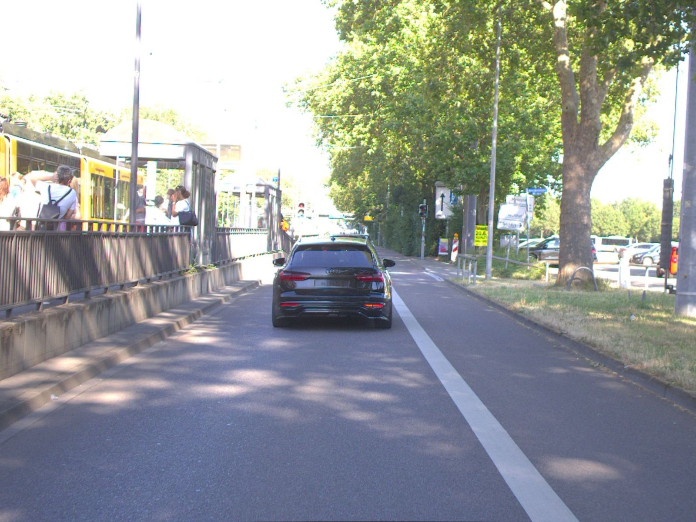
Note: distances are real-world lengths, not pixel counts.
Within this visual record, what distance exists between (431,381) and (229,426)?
13.0 feet

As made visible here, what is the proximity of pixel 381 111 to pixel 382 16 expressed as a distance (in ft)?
127

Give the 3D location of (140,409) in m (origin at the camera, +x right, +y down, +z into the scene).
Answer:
(-1.74, 1.24, 12.52)

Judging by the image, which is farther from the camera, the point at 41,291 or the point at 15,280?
the point at 41,291

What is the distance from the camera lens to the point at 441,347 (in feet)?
63.5

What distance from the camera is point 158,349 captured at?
734 inches

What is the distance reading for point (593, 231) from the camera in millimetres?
39384

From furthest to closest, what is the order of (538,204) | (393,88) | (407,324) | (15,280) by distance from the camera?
(393,88)
(538,204)
(407,324)
(15,280)

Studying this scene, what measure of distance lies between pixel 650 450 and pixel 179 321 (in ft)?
41.0

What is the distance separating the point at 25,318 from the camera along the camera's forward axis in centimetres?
1403

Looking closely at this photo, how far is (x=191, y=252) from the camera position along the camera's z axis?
27.8m

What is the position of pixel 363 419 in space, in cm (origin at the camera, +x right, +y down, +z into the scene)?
(13, 126, 1189)

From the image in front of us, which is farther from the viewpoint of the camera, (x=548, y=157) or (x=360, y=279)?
(x=548, y=157)

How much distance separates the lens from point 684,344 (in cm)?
1858

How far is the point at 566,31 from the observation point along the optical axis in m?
46.0

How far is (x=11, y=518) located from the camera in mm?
7779

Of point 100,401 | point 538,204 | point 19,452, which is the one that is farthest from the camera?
point 538,204

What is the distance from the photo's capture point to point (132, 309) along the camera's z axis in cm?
2023

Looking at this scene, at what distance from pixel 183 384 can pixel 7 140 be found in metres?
19.7

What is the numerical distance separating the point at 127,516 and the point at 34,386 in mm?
5218

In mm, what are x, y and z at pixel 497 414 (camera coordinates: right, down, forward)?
(1245, 1271, 12393)

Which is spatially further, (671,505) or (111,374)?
(111,374)

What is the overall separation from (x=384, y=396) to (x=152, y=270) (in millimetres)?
9819
